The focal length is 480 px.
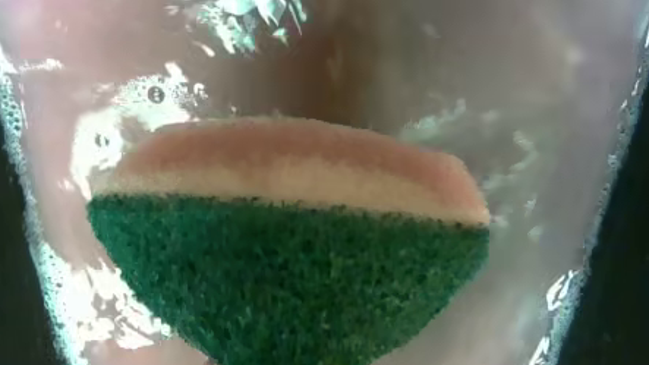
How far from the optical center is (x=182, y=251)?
0.07 m

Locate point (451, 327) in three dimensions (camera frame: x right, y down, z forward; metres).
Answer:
(0.043, 0.050, 0.165)

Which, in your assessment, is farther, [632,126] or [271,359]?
[632,126]

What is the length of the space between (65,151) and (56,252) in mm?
37

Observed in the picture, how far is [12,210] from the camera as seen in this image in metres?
0.13

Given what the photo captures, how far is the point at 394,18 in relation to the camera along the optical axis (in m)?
0.12

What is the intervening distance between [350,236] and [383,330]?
0.051 feet

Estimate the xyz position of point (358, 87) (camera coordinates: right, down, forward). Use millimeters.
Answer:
(9, -25, 129)

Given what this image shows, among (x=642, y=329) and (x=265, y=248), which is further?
(x=642, y=329)

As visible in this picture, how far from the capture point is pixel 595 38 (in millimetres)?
126

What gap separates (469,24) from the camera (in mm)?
124

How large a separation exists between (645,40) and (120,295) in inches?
6.62

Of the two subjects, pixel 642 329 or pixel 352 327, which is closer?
pixel 352 327

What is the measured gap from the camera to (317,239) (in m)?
0.06

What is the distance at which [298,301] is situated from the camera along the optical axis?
6.5 cm

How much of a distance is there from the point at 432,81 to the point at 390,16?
0.067 ft

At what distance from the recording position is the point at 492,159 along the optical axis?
0.457 ft

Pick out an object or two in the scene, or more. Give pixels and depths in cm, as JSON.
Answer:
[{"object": "green sponge", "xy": [286, 279], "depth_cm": 6.5}]
